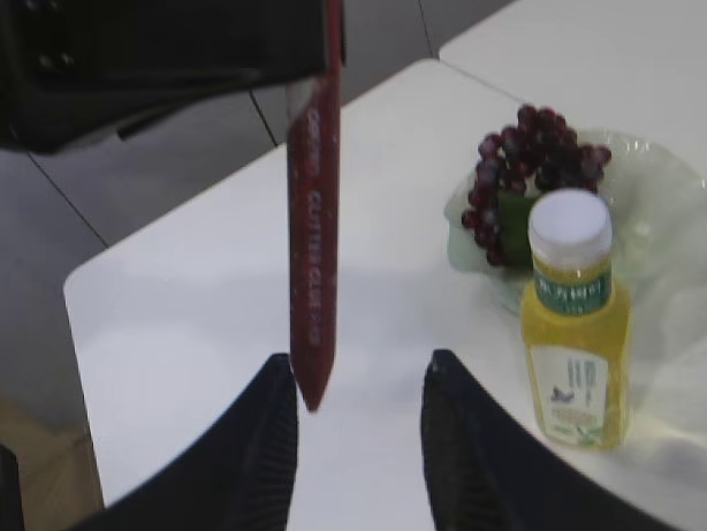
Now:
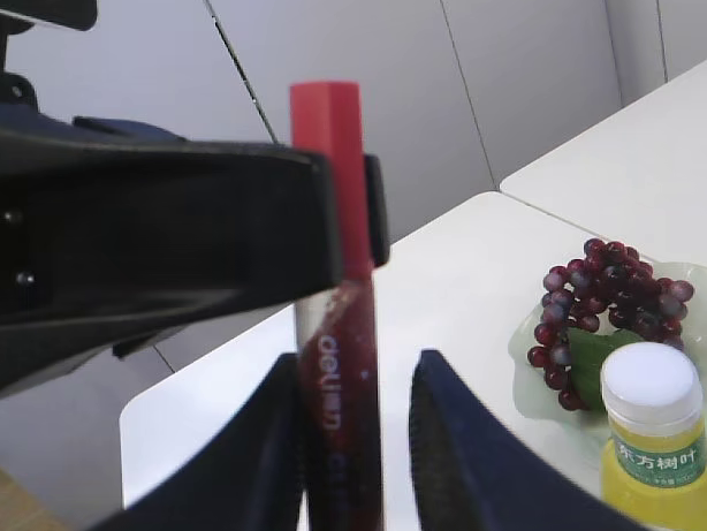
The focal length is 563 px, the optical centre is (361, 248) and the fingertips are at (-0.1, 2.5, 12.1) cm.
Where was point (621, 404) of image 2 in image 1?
[544, 244]
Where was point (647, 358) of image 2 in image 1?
[569, 202]
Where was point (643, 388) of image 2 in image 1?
[564, 228]
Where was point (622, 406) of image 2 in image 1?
[545, 245]
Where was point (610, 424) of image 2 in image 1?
[534, 264]
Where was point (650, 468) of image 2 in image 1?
[563, 299]
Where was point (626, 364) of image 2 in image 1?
[551, 208]
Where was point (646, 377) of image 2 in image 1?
[568, 220]
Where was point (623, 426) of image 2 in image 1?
[544, 263]
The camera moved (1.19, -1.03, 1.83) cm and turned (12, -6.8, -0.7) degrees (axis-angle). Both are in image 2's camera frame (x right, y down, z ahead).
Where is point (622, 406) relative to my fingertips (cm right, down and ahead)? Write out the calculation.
Match in image 1: (545, 245)
Lens distortion: small, but the shift is too small to rely on once the turn is undone
Depth ≈ 25.4 cm
Right of the camera ≈ 11.6 cm
Down from the camera ≈ 7.0 cm
Offset = (right, down, depth) − fingertips = (11.6, 7.0, 25.4) − (-0.1, 2.5, 12.1) = (11.7, 4.5, 13.3) cm
Would the fingertips close on that exact spot? no
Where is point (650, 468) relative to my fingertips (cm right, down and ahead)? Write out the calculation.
Match in image 1: (563, 299)
Lens distortion: small, but the shift is too small to rely on once the turn is undone
Depth ≈ 26.5 cm
Right of the camera ≈ 13.4 cm
Down from the camera ≈ 10.2 cm
Offset = (right, down, depth) − fingertips = (13.4, 10.2, 26.5) − (-0.1, 2.5, 12.1) = (13.5, 7.7, 14.4) cm
Would the fingertips close on that exact spot? no
